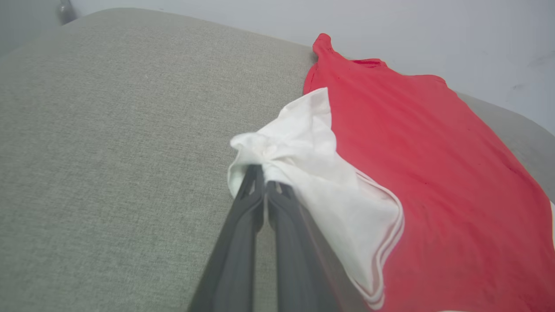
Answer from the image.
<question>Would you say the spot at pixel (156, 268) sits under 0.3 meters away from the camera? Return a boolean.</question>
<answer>true</answer>
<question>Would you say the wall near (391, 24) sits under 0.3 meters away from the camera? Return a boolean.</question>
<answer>false</answer>
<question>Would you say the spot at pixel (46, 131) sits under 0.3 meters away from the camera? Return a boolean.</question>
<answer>true</answer>
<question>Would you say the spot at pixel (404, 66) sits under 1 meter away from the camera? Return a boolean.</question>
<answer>true</answer>
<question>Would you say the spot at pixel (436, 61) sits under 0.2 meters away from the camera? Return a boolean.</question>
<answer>false</answer>
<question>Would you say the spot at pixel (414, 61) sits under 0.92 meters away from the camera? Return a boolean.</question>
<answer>true</answer>
